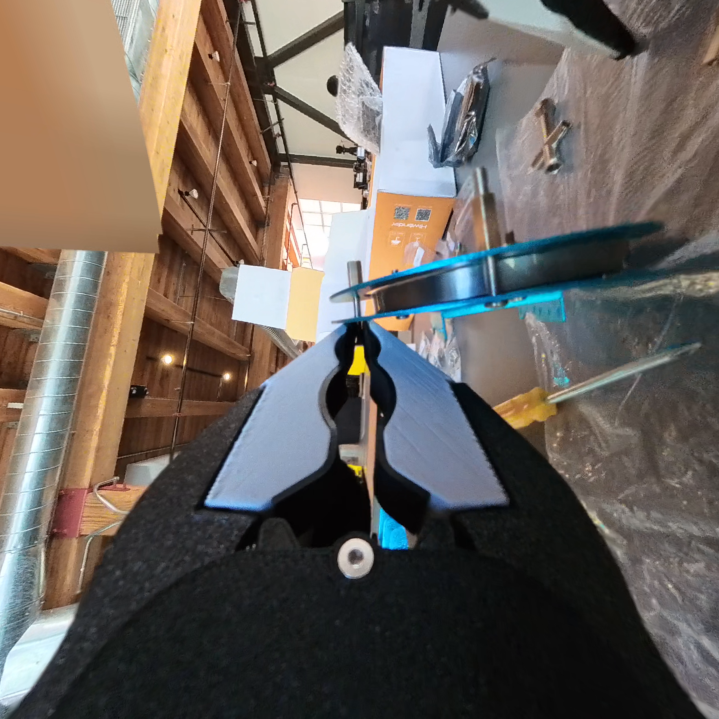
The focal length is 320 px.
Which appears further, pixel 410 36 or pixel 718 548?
pixel 410 36

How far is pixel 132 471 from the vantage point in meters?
3.842

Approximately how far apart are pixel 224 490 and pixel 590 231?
4.47 inches

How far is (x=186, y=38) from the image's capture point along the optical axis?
10.599 ft

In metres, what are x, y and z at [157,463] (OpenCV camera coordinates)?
(-2.468, 1.267, 3.909)

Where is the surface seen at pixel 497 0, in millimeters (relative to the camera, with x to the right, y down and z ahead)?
(62, -162, 139)

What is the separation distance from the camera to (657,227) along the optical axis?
96mm

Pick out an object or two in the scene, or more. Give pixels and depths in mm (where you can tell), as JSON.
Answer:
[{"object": "blue disc assembly", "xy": [494, 278], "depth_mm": 91}, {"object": "clear plastic sheet", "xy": [637, 506]}, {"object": "cross wrench", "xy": [549, 139], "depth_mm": 175}, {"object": "yellow-handled screwdriver", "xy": [523, 410], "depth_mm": 171}, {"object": "foil bag", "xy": [461, 114], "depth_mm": 282}]

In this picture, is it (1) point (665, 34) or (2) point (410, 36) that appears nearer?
(1) point (665, 34)

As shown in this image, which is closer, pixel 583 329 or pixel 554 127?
pixel 583 329

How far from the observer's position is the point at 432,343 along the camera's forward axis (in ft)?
1.318

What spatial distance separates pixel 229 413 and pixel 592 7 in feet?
0.685

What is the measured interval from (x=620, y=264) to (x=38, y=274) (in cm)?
379.0

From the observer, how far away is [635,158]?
0.125 m

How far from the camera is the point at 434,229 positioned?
375mm

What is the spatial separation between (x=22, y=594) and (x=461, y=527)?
10.594ft

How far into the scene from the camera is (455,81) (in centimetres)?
38.2

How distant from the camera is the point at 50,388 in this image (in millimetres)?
2179
